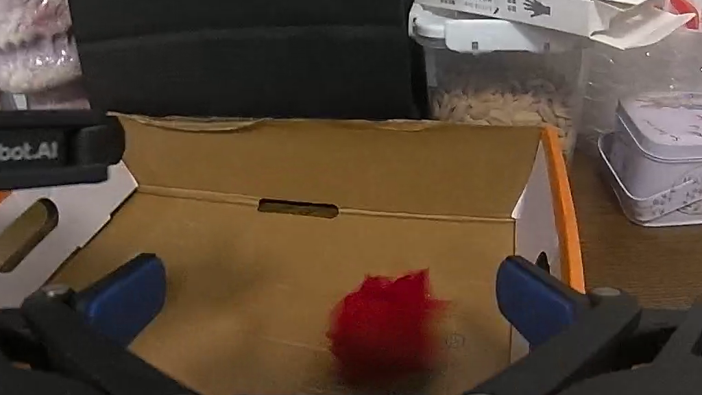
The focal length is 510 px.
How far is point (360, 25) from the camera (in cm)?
29.7
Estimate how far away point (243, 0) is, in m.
0.313
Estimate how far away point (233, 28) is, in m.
0.324
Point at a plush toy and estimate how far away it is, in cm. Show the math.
Pixel: (382, 335)
Edges: (327, 334), (435, 322)
Span in pixels = √((435 - 327)² + (334 - 322)²) = 109 px
True span ≈ 5.7 cm
Depth = focal length × true span / span in pixels = 510 × 5.7 / 109 = 26.7 cm
